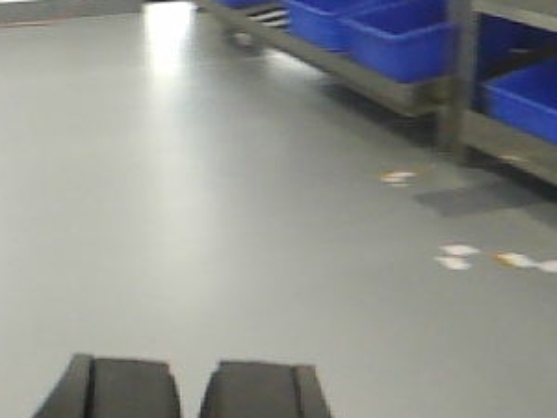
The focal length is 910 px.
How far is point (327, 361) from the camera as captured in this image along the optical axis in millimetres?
1842

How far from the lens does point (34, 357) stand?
5.876 ft

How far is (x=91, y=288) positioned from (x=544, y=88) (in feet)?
4.390

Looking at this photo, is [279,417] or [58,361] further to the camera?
[58,361]

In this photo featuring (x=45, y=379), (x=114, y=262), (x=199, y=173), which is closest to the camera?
(x=45, y=379)

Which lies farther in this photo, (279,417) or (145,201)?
(145,201)

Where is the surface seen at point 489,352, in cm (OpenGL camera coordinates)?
(41.1, -28.3, -188.2)

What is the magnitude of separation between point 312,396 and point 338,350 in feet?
5.830

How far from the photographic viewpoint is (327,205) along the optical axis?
2534mm

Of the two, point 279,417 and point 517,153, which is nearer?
point 279,417

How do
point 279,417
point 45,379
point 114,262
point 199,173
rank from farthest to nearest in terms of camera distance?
1. point 199,173
2. point 114,262
3. point 45,379
4. point 279,417

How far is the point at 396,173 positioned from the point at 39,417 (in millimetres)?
2648

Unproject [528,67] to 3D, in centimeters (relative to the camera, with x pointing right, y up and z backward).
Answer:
(65.2, 37.3, -254.9)

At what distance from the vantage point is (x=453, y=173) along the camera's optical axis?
273.4 centimetres

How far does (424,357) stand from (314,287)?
346 millimetres

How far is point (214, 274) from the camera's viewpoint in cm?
216.1

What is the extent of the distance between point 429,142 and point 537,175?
0.401 meters

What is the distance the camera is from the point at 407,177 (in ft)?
8.853

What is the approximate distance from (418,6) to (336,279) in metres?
1.173

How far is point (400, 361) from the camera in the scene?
1.839 meters

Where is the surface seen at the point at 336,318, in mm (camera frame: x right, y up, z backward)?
(123, -234, -1989)

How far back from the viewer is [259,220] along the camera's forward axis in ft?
8.010

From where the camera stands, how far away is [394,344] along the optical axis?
1897 millimetres
